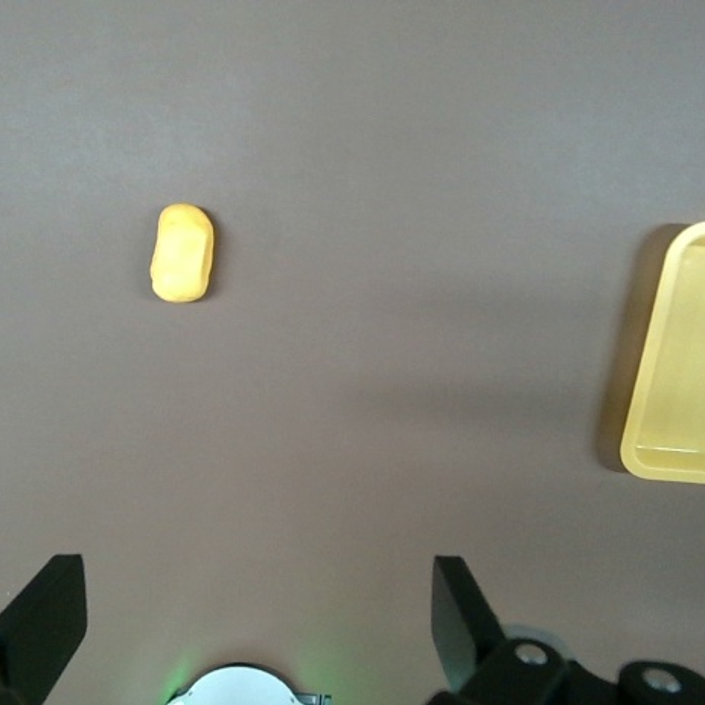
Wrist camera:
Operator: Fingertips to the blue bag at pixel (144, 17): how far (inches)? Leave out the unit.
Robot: No blue bag visible.
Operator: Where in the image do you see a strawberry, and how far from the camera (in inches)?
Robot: Not in this picture.
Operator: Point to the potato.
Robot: (181, 253)
